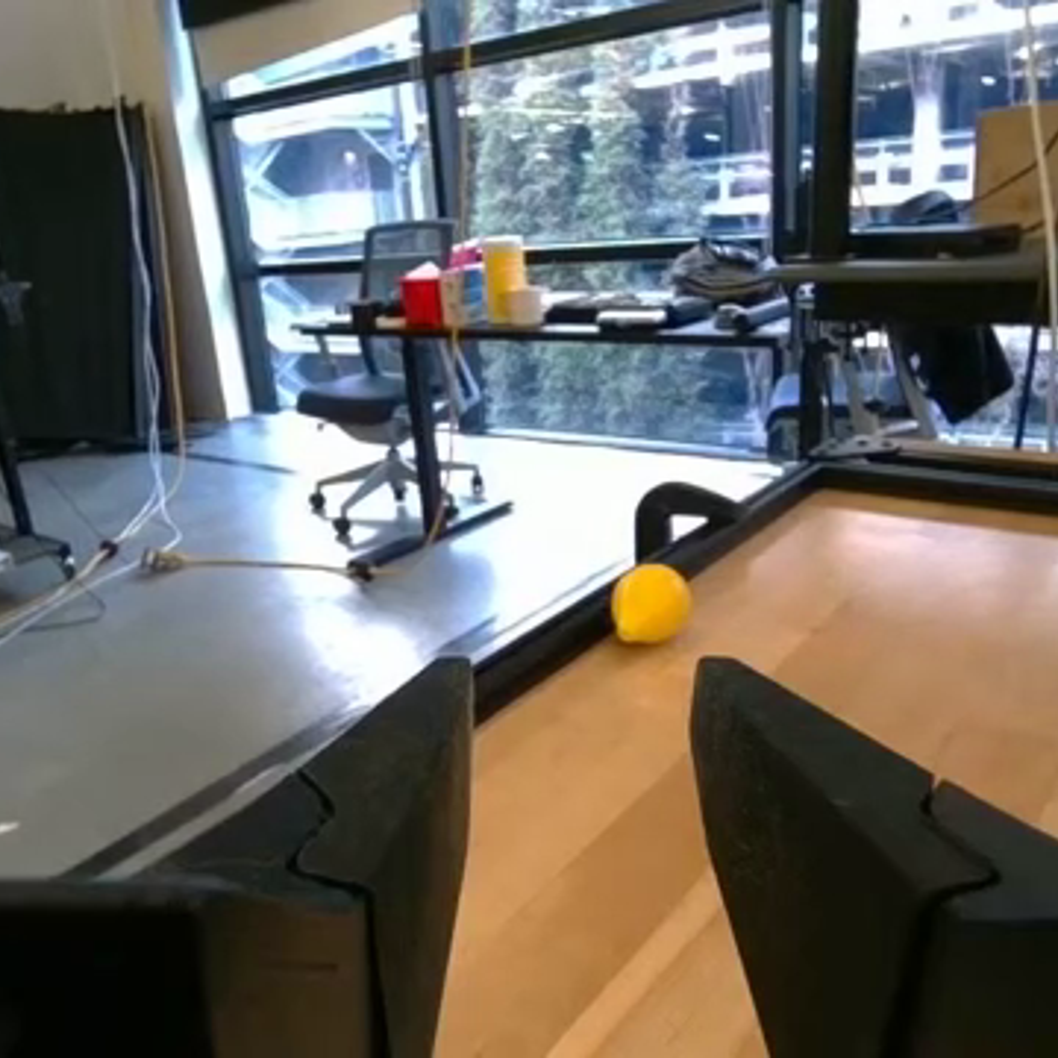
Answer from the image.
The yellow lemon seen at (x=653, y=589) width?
4.2 cm
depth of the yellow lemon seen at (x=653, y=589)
52.4 cm
